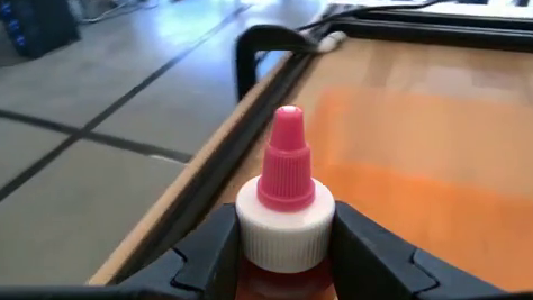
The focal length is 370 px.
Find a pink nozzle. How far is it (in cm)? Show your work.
Location: (287, 189)
Edges: (285, 106), (285, 211)
Apparent size = 211 - 106 = 105 px
Physical size ≈ 2.7 cm
Distance from the camera = focal length * physical size / apparent size = 370 * 2.7 / 105 = 9.5 cm
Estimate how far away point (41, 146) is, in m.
1.807
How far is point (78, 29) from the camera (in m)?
2.946
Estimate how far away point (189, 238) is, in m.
0.080
